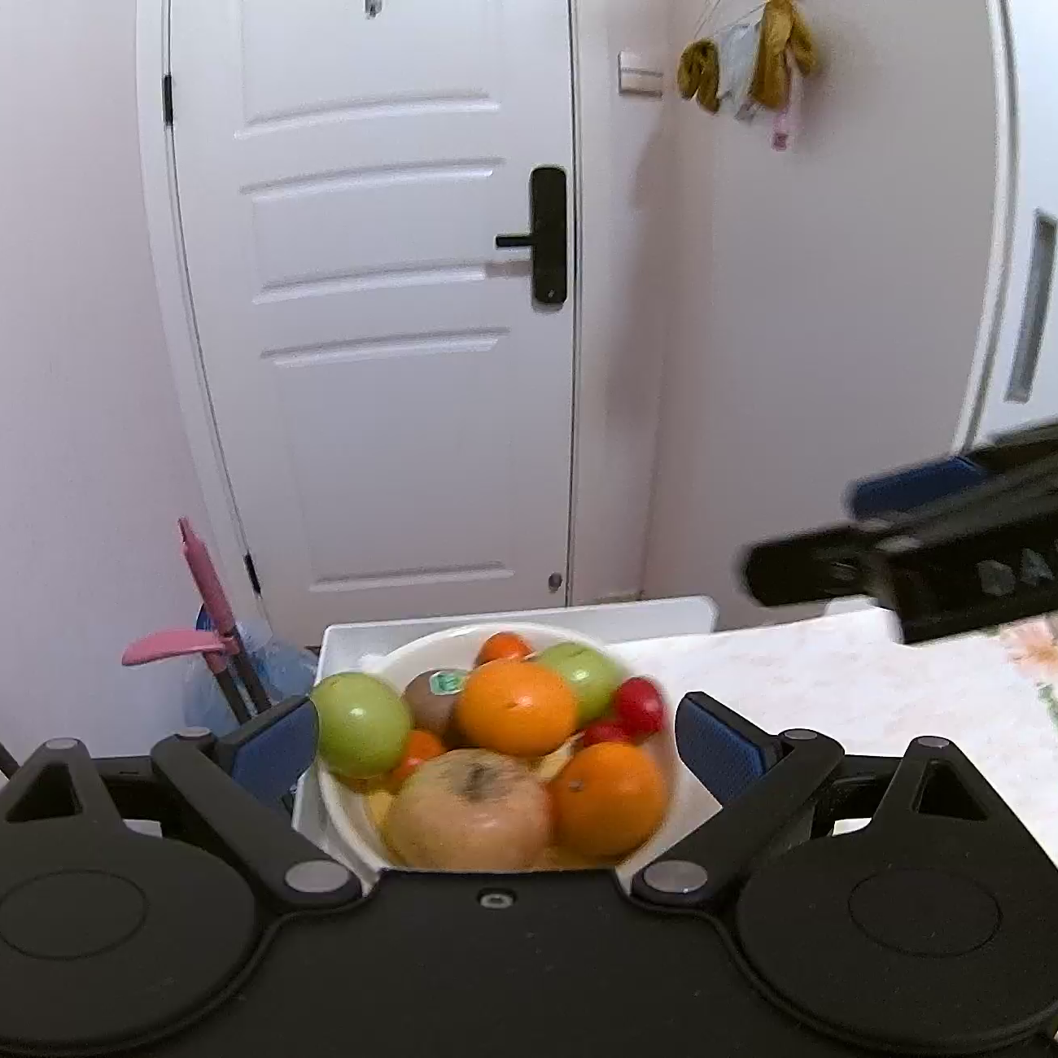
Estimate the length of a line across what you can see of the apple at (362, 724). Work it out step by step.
Actual size ≈ 5.2 cm
Edges: (355, 672), (370, 776)
Apparent size = √((370 − 355)² + (776 − 672)²) = 105 px
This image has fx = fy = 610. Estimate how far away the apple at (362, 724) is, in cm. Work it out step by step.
Depth = focal length × actual size / apparent size = 610 × 5.2 / 105 = 30.2 cm
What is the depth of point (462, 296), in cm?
107.6
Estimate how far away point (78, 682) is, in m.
0.70
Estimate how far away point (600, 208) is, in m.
0.99
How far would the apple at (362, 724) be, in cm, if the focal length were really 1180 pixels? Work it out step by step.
Depth = focal length × actual size / apparent size = 1180 × 5.2 / 105 = 58.4 cm
